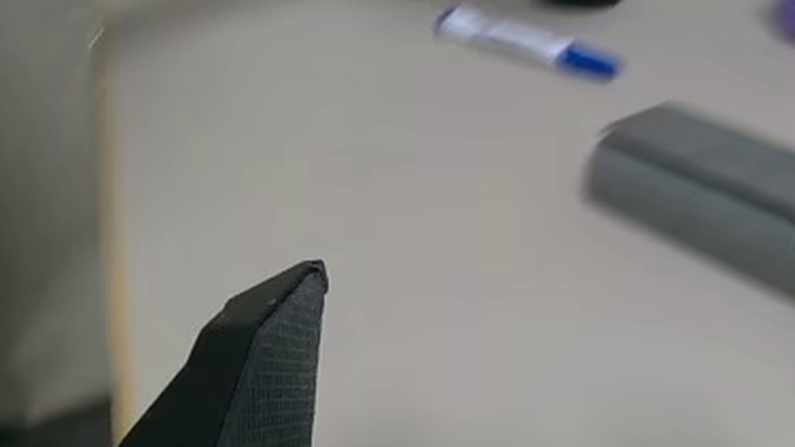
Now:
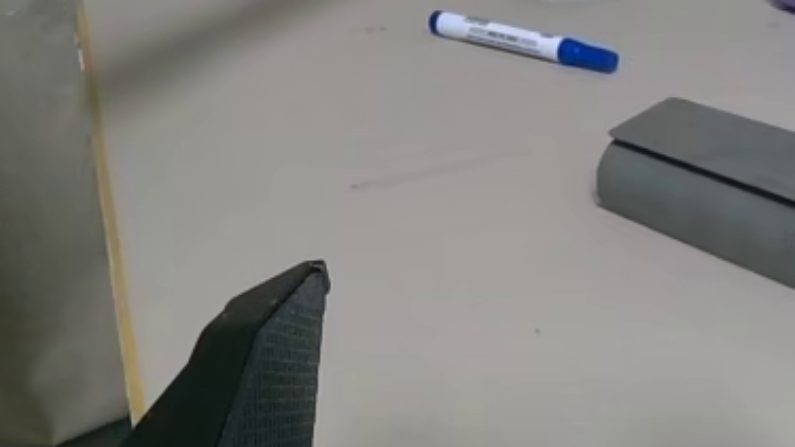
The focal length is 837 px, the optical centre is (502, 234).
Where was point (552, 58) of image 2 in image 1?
[553, 66]
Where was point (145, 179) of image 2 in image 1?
[147, 146]
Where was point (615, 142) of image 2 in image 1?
[607, 142]
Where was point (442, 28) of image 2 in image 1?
[446, 31]
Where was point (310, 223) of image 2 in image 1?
[306, 199]
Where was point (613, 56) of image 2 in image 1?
[614, 69]
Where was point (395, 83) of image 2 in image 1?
[399, 76]
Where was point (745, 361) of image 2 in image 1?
[717, 356]
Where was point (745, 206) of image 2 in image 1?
[729, 209]
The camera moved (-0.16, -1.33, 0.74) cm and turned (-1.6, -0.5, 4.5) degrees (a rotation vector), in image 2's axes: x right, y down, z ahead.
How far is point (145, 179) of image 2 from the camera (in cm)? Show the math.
In image 1: (147, 146)
Lens distortion: small
Without the rotation = (147, 146) rotated by (1.6, 0.5, -4.5) degrees = (148, 151)
Disparity in y = 151 - 179 = -28 px
Pixels from centre = 151 - 234 = -83 px
Depth = (focal length * move down - pixels from centre * move ahead) / disparity = (837 * (-1.33) - (-83) * 0.74) / (-28) = (-1113.21 - (-61.42)) / (-28) = -1051.79 / (-28) = 37.6 cm
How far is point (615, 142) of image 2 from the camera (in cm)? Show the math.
In image 1: (607, 142)
Lens distortion: small
Without the rotation = (607, 142) rotated by (1.6, 0.5, -4.5) degrees = (606, 110)
Disparity in y = 110 - 142 = -32 px
Pixels from centre = 110 - 234 = -124 px
Depth = (focal length * move down - pixels from centre * move ahead) / disparity = (837 * (-1.33) - (-124) * 0.74) / (-32) = (-1113.21 - (-91.76)) / (-32) = -1021.45 / (-32) = 31.9 cm
